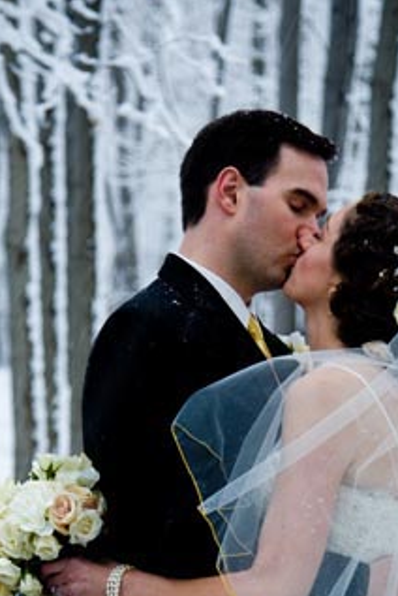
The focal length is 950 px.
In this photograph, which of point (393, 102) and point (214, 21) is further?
point (214, 21)

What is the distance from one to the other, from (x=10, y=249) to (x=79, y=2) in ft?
6.76

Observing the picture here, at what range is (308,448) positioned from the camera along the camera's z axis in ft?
6.84

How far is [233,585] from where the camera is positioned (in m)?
2.03

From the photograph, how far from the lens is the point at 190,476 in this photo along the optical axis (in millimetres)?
2254

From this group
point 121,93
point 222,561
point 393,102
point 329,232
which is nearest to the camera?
point 222,561

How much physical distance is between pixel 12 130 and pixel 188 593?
6065 millimetres

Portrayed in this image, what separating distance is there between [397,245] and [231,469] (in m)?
0.69

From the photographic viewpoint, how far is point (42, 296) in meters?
8.15

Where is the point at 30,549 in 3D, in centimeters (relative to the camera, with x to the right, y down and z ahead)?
(-40, 60, 223)

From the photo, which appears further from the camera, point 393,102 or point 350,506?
point 393,102

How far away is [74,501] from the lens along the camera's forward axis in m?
2.23

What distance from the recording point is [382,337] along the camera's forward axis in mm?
2426

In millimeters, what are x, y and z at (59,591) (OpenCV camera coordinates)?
(-342, 717, 2299)

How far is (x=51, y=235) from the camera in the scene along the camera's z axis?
8000 millimetres

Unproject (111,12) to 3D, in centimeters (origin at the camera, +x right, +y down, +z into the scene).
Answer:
(-74, -240, 812)

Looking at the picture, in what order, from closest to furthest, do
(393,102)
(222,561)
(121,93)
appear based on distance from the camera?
(222,561)
(393,102)
(121,93)

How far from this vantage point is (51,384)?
8.05 meters

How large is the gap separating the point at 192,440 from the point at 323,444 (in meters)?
0.30

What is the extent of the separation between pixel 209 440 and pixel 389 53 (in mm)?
6102

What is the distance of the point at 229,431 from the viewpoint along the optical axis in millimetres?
2172

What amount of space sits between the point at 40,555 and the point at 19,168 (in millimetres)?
5890
